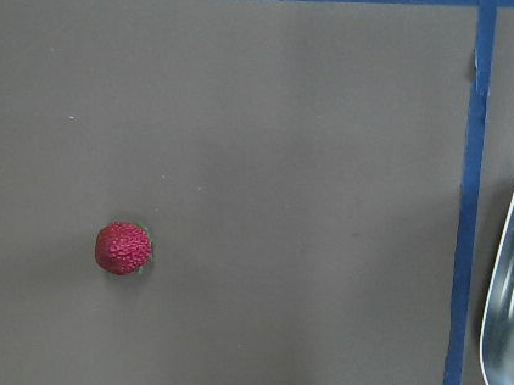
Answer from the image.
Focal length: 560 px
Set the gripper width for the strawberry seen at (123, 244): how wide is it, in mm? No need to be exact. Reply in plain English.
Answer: The real width of the strawberry seen at (123, 244) is roughly 31mm.
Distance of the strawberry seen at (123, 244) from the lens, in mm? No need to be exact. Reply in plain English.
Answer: The z-distance from the camera to the strawberry seen at (123, 244) is 322mm.
